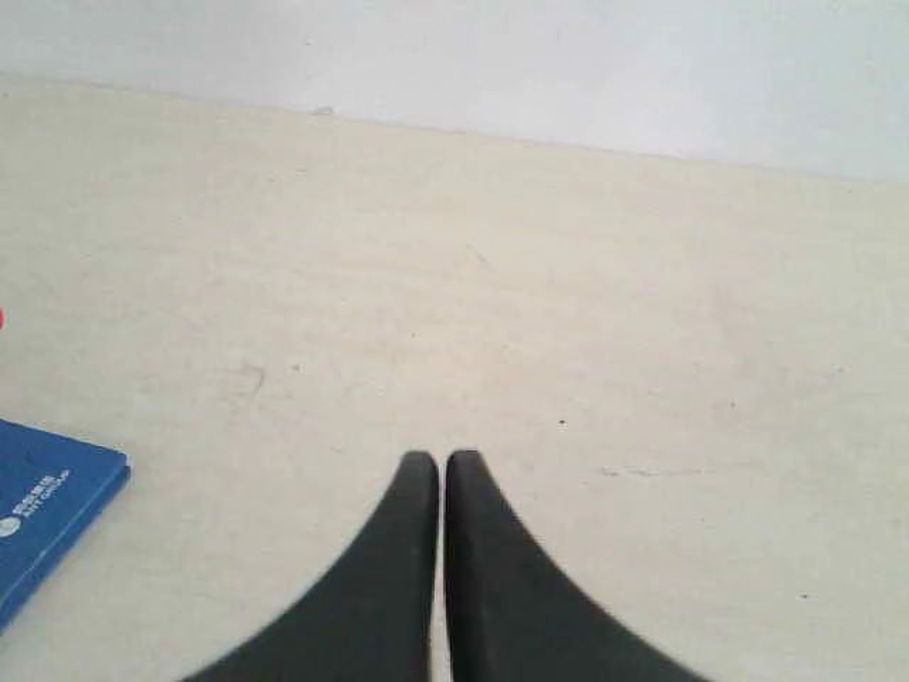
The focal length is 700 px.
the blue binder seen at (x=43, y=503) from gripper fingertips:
24.7 centimetres
